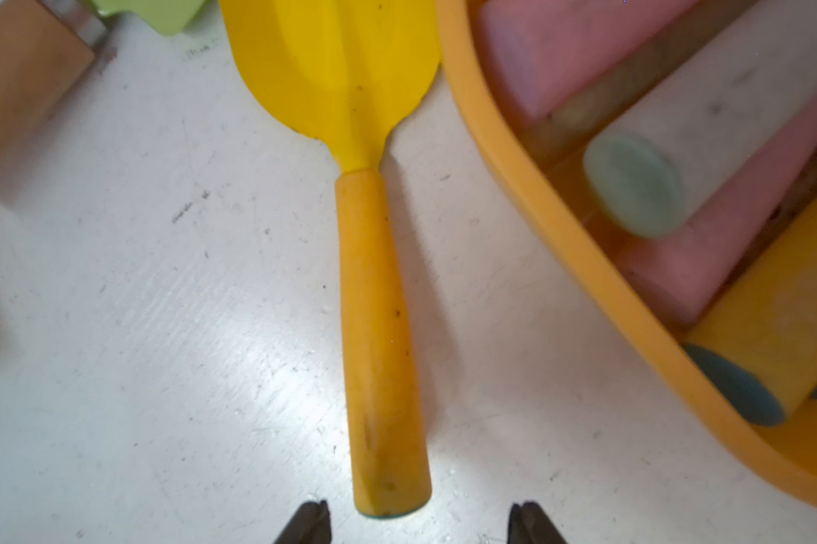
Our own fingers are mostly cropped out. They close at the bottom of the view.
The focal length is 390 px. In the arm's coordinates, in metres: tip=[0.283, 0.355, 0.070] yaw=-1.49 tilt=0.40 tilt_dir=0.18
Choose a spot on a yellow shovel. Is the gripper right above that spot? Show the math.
Yellow shovel: at (332, 35)
Spot straight below the gripper: (432, 479)
Offset right in the picture: about -0.036 m
Offset up in the picture: about 0.134 m
Picture right, in the arm's axes = (cos(yaw), sin(yaw)) = (cos(-1.49), sin(-1.49)) = (0.081, -0.997)
Picture up, in the arm's axes = (-sin(yaw), cos(yaw)) = (0.997, 0.081)
Move = offset right * picture right + offset up * picture up = -0.036 * (0.081, -0.997) + 0.134 * (0.997, 0.081) = (0.131, 0.047) m
Goal = tip + move = (0.283, 0.355) + (0.131, 0.047) = (0.414, 0.402) m
Distance to move = sqrt(0.131^2 + 0.047^2) = 0.139 m
Lined up (within 0.02 m)? 0.139 >= 0.02, so no
